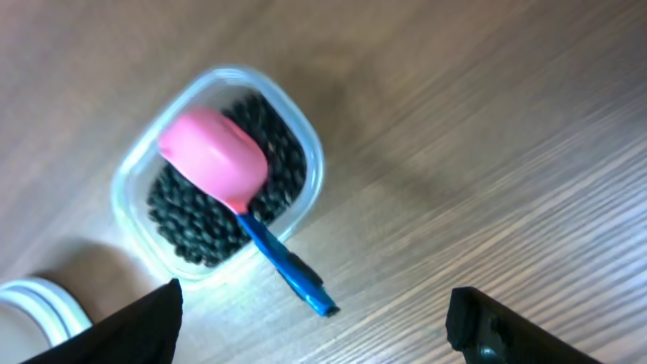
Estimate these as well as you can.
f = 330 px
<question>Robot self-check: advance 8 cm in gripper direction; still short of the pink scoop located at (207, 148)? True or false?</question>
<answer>True.</answer>
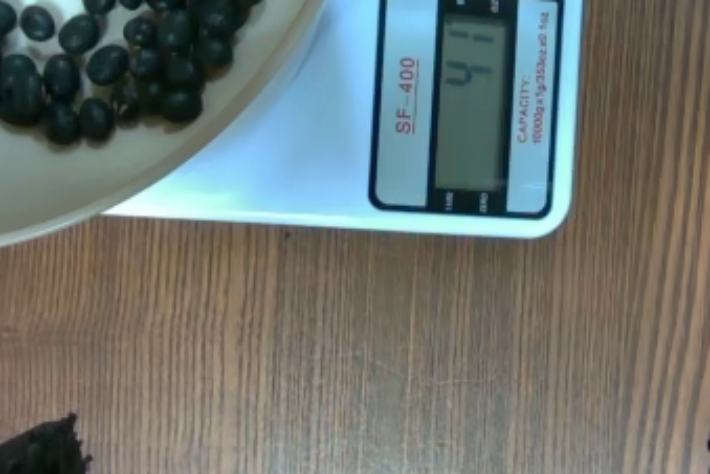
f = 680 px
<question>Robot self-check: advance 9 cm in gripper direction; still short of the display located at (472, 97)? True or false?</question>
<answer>True.</answer>
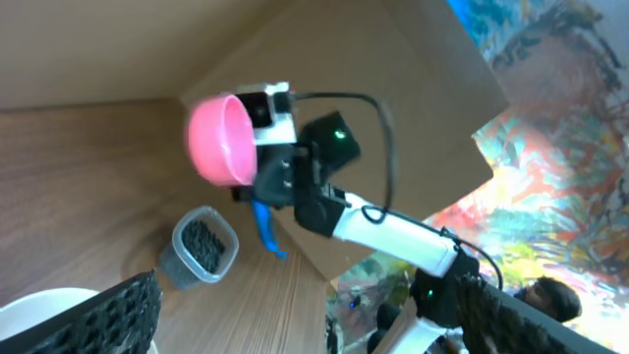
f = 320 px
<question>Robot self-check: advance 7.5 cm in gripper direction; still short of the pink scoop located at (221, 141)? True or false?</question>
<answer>True.</answer>
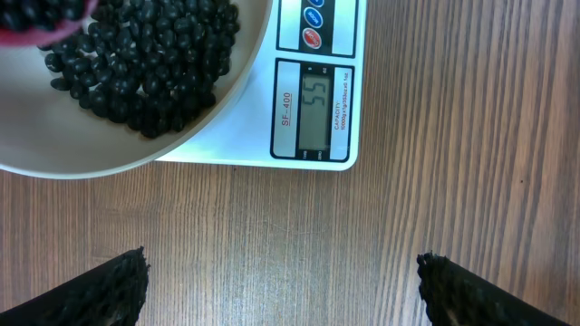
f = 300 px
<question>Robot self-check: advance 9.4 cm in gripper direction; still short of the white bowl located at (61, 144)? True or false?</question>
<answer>False.</answer>
